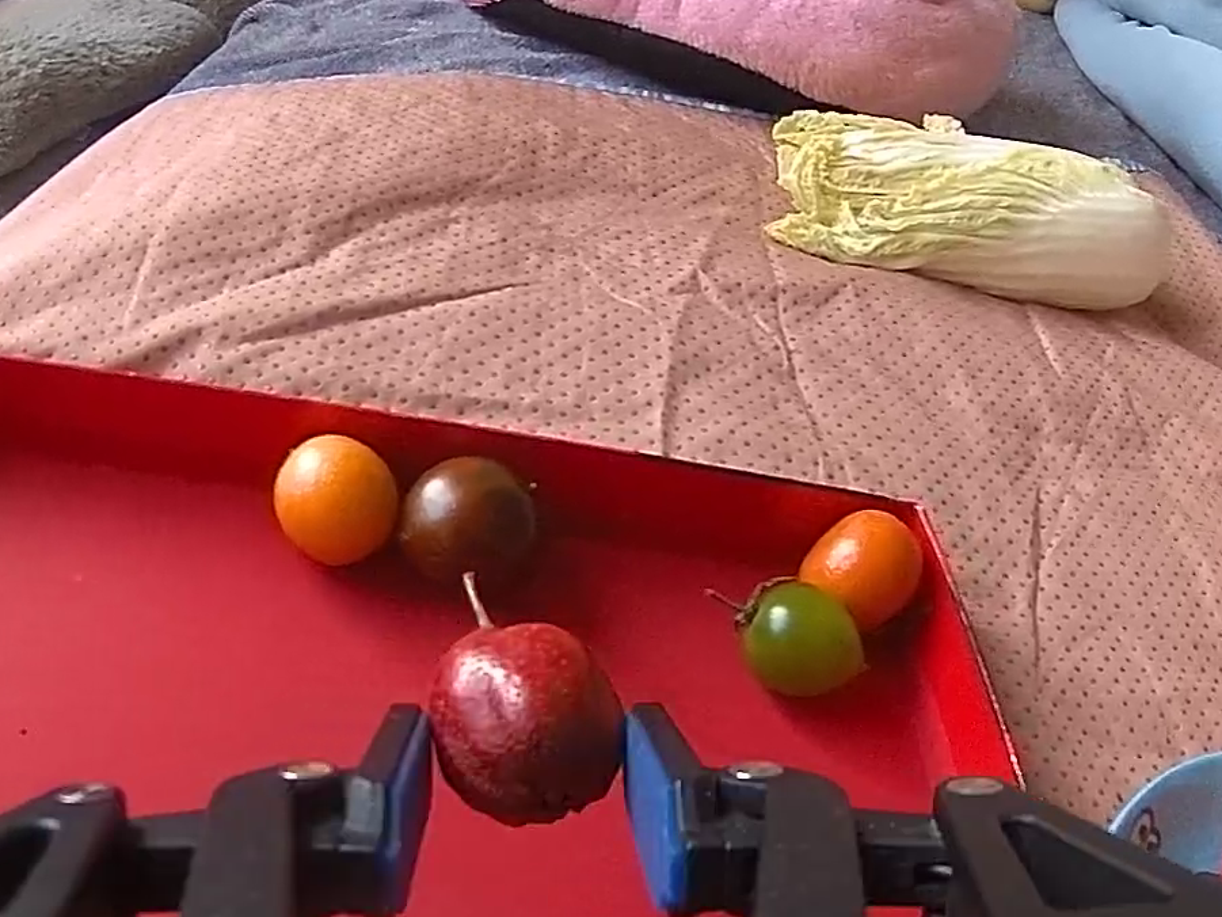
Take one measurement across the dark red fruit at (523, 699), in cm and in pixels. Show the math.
Real span ≈ 2.9 cm
Opposite edges: (518, 624), (533, 822)
Apparent span = √((533 - 518)² + (822 - 624)²) = 199 px
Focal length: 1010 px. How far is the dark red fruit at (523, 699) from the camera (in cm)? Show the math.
Distance = focal length × real span / apparent span = 1010 × 2.9 / 199 = 14.7 cm
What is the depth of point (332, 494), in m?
0.27
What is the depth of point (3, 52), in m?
0.68
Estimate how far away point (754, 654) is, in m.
0.27
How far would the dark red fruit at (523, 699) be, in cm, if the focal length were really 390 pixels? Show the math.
Distance = focal length × real span / apparent span = 390 × 2.9 / 199 = 5.7 cm
